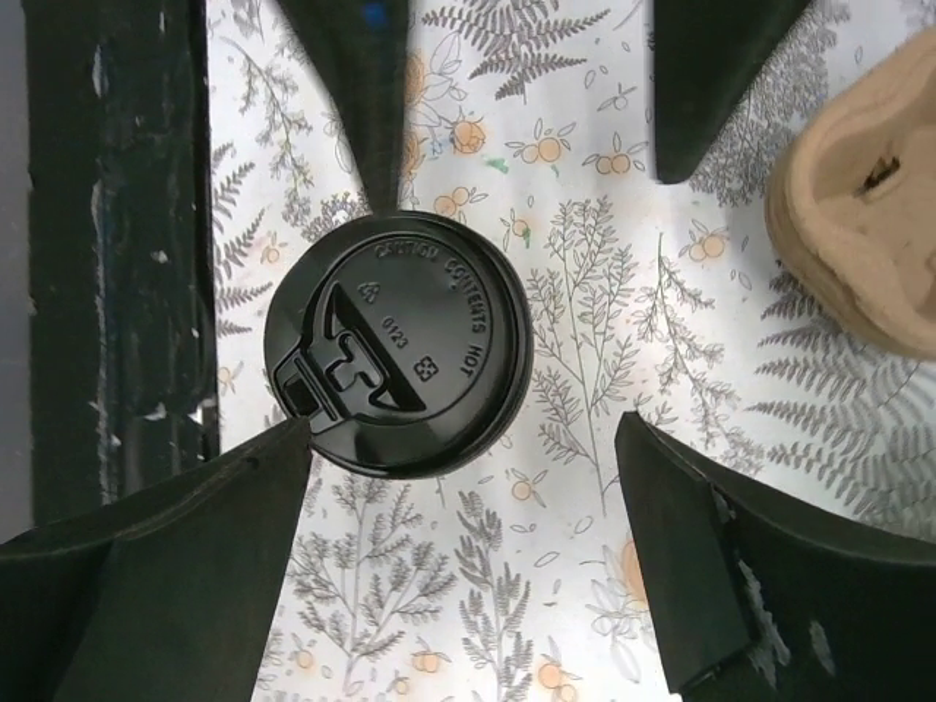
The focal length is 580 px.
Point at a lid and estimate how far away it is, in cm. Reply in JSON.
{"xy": [398, 347], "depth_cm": 17.8}
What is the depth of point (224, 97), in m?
0.34
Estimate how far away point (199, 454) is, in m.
0.33
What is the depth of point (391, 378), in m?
0.18
